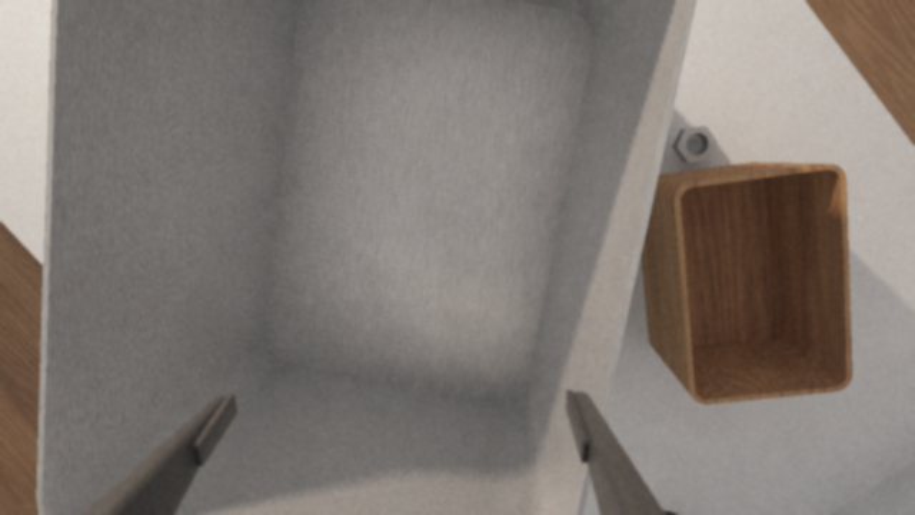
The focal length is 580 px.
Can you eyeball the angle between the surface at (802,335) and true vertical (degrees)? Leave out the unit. 0
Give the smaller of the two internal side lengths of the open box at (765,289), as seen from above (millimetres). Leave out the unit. 117
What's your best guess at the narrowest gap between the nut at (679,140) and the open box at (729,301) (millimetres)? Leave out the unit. 8
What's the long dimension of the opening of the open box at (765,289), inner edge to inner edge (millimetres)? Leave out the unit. 172
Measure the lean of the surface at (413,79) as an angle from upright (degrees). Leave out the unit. 90
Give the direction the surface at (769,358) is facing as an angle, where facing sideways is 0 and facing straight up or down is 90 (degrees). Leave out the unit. 0
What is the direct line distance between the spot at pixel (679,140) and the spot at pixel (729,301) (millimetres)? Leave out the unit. 169
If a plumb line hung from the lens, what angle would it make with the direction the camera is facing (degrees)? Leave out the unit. 11
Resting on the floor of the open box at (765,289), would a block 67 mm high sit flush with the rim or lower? Yes
